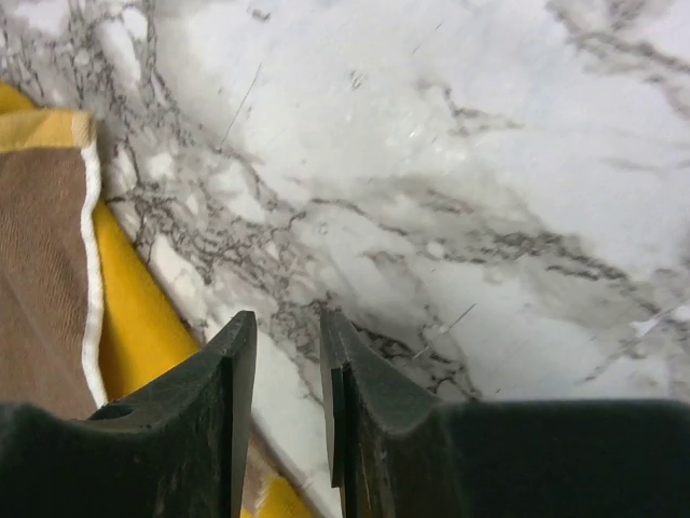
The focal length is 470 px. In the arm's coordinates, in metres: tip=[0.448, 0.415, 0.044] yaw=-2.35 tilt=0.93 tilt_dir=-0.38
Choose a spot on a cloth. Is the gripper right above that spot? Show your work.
Cloth: at (54, 291)
Spot straight below the gripper: (320, 310)
Gap right in the image ~ -0.124 m
Gap up in the image ~ 0.002 m
Image right, in the arm's axes = (cos(yaw), sin(yaw)) = (cos(-2.35), sin(-2.35)) = (-0.703, -0.711)
Image up, in the arm's axes = (-sin(yaw), cos(yaw)) = (0.711, -0.703)
Move = gap right * image right + gap up * image up = -0.124 * (-0.703, -0.711) + 0.002 * (0.711, -0.703) = (0.089, 0.087) m
New position = tip + move = (0.448, 0.415) + (0.089, 0.087) = (0.537, 0.502) m
Length of the move = sqrt(0.089**2 + 0.087**2) = 0.124 m
Lined up (within 0.02 m)? 0.124 >= 0.02, so no
